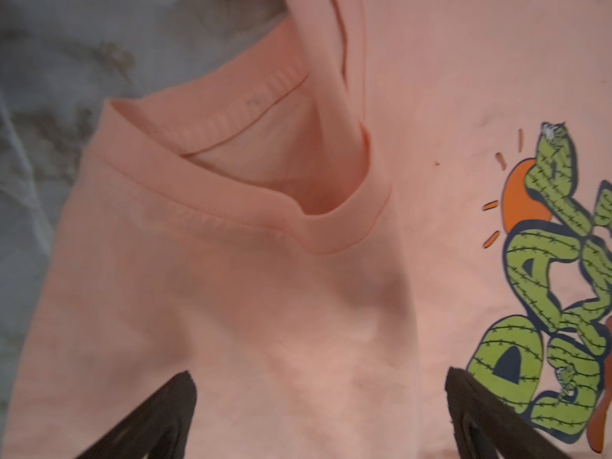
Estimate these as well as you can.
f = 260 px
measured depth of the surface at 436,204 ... 14.4 centimetres
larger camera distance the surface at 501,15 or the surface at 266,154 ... The surface at 501,15
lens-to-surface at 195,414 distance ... 11.4 centimetres
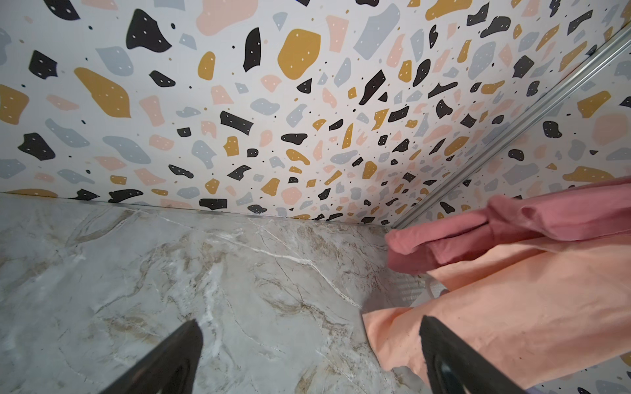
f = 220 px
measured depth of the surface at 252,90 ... 33.2 centimetres
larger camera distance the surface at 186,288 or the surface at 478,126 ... The surface at 478,126
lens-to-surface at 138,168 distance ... 36.7 centimetres
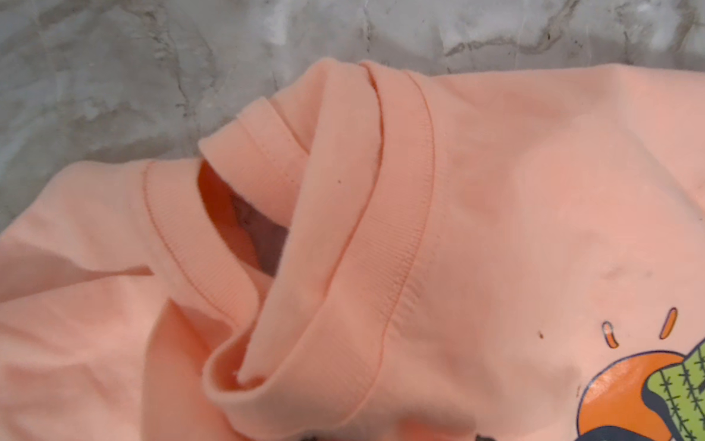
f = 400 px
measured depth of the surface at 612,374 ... 14.2 centimetres
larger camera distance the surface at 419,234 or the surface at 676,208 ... The surface at 676,208
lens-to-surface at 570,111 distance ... 12.9 centimetres
